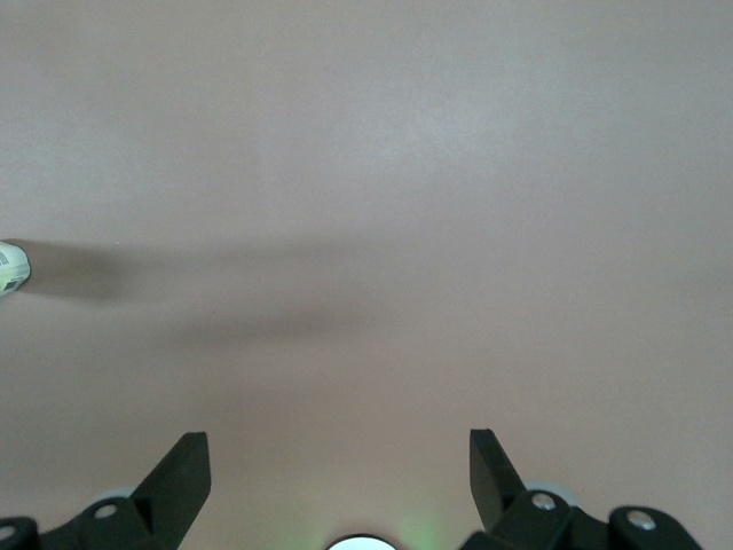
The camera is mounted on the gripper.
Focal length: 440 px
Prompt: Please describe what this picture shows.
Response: The picture shows a plain, pale greyish-beige surface with black gripper fingers at the bottom, part of a round white shape between them, and a pale object with dark markings partly in view at the left edge.

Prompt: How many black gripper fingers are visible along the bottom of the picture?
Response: Two fingers

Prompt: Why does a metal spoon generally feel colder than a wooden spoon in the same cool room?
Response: Metal conducts heat away from the hand more quickly than wood does.

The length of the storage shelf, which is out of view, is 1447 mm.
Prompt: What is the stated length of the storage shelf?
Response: 1447 mm

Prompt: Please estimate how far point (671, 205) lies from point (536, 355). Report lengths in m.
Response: It's about 0.274 m.

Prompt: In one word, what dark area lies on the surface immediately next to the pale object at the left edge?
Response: Shadow

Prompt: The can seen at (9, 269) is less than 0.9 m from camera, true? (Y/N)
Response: Y.

